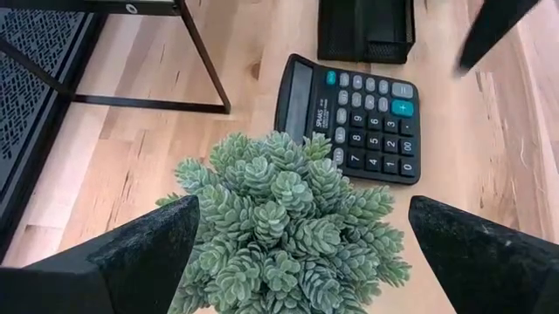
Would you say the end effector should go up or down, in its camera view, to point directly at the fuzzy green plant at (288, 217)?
Down.

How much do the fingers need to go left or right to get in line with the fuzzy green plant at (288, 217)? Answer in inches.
Left by 0.3 inches.

